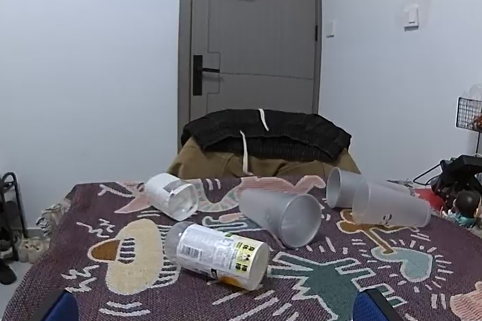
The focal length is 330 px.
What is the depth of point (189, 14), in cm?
165.5
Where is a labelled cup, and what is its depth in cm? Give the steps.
Location: (219, 254)
Endpoints: (166, 242), (267, 269)
Size in pixels = sqrt((267 - 166)^2 + (269 - 242)^2) = 105 px
Real size: about 13.3 cm
Depth = focal length * real size / size in pixels = 330 * 13.3 / 105 = 41.8 cm
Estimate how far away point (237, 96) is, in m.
1.871
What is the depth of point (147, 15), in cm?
161.9
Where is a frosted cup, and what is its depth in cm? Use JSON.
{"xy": [283, 215], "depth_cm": 47.7}
